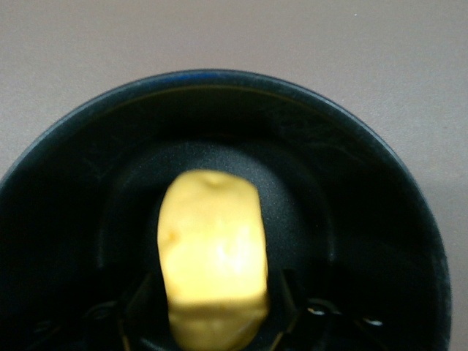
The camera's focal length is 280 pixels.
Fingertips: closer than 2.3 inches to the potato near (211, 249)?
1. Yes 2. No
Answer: 1
